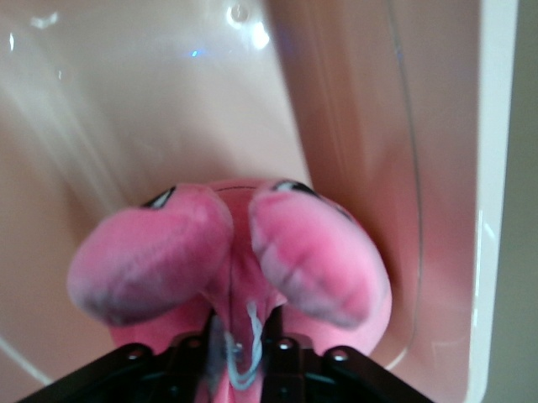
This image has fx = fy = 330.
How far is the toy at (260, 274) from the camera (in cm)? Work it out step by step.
Physical size ≈ 12.4 cm
Opposite edges: (113, 336), (363, 231)
Apparent size = √((363 - 113)² + (336 - 231)²) = 271 px
Depth = focal length × physical size / apparent size = 330 × 12.4 / 271 = 15.1 cm
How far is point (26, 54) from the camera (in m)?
0.19
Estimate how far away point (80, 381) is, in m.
0.10
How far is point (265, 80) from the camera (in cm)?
21.9
